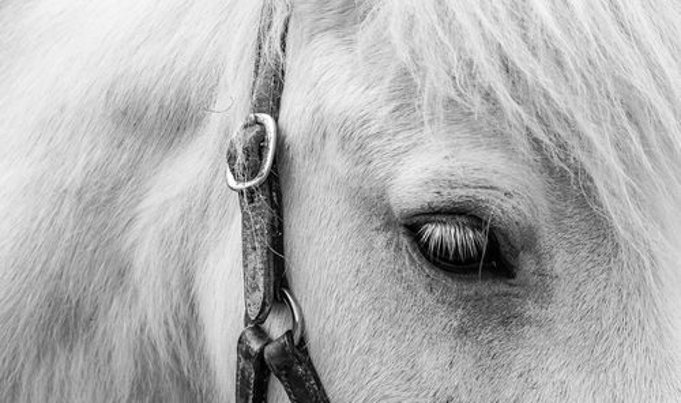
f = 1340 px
Operator: How long is the metal buckle @ (267, 153) physically?
Robot: 4.3 centimetres
Operator: What distance separates the metal buckle @ (267, 153) from the camera?
Robot: 72.6 centimetres
